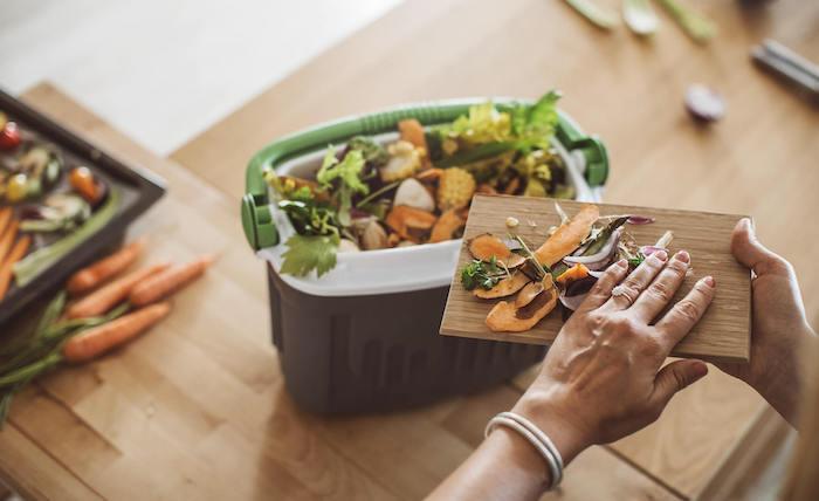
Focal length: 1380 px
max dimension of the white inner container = 10 in
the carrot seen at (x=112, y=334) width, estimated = 1 in
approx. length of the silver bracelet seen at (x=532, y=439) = 2 in
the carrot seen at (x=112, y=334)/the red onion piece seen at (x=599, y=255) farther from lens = the carrot
